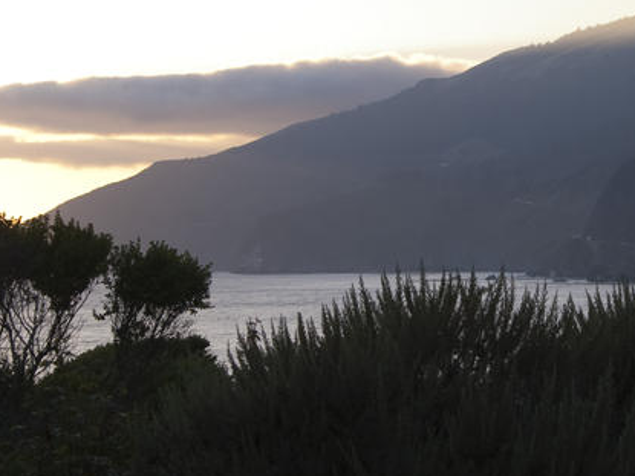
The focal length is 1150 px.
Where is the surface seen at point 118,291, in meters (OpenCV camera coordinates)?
(-4.59, 1.24, 27.29)

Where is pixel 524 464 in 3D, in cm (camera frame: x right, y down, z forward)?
(138, 151, 762)

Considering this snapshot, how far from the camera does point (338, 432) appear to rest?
893 centimetres

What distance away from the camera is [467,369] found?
9908 millimetres

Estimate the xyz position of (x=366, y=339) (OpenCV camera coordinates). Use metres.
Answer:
(0.42, 0.86, 9.86)

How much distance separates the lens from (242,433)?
28.9 feet

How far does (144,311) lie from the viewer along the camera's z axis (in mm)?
27792

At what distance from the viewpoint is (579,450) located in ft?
25.4

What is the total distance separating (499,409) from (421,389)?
3.07 feet

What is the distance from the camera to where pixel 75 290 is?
25.5m

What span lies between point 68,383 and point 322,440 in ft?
49.4

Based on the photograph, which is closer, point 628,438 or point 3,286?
point 628,438

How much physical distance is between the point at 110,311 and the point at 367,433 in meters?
19.5

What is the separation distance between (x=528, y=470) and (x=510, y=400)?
743mm

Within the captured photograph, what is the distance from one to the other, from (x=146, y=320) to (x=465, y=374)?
1923 centimetres

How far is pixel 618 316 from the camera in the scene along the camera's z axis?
12105mm

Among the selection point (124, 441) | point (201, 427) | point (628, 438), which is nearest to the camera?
point (628, 438)

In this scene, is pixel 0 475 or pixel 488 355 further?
pixel 488 355

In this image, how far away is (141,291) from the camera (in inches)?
1071

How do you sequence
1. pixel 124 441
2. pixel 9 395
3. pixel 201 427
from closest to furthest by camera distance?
pixel 201 427 → pixel 124 441 → pixel 9 395

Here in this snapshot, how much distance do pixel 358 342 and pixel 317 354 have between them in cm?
38

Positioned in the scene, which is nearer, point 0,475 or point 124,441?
point 0,475

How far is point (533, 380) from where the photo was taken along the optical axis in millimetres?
9756
